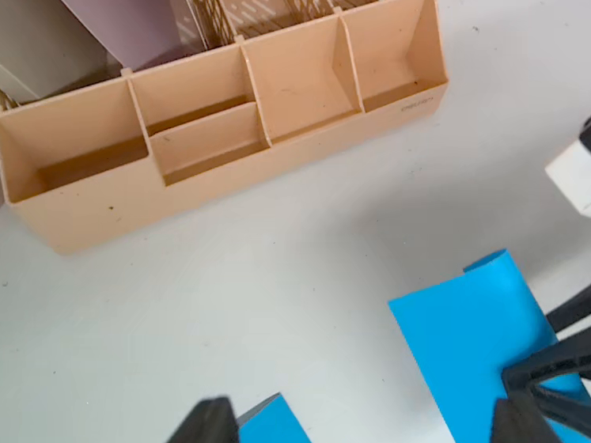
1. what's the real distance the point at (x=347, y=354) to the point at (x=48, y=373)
19.8 centimetres
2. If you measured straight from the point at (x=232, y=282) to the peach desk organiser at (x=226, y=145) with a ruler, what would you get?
9.6 centimetres
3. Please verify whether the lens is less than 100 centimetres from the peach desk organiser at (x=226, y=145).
Yes
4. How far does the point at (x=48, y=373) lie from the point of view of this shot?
39.9 centimetres
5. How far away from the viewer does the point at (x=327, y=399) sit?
39.3 centimetres
